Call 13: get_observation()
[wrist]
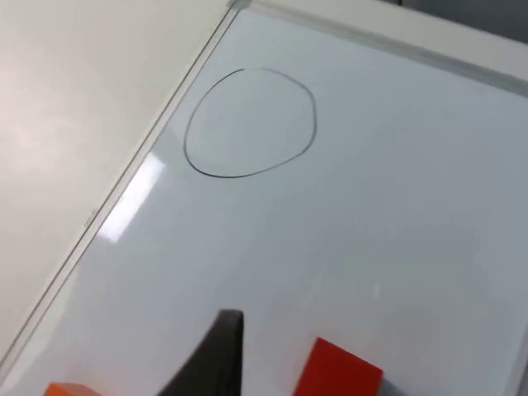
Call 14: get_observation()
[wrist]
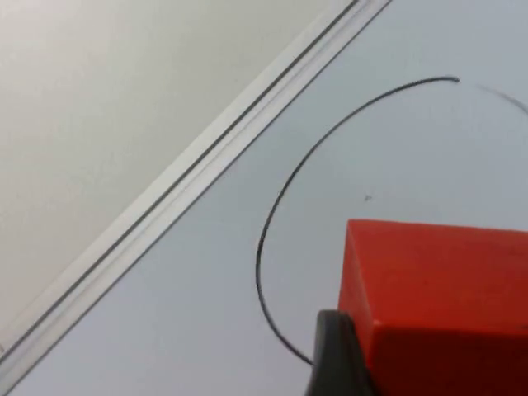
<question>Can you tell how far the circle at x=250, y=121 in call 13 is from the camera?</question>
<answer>about 486 mm</answer>
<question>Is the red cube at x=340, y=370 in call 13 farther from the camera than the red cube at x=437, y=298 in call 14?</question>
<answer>yes</answer>
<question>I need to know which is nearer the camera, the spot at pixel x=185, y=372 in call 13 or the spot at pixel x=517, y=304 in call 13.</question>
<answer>the spot at pixel x=185, y=372 in call 13</answer>
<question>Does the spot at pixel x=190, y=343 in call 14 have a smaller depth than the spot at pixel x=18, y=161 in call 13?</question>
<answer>yes</answer>
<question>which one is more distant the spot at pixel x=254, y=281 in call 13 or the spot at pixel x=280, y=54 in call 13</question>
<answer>the spot at pixel x=280, y=54 in call 13</answer>
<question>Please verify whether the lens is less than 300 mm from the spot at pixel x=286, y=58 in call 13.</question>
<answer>no</answer>
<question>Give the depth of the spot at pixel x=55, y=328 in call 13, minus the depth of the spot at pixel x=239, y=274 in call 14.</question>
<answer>247 mm</answer>
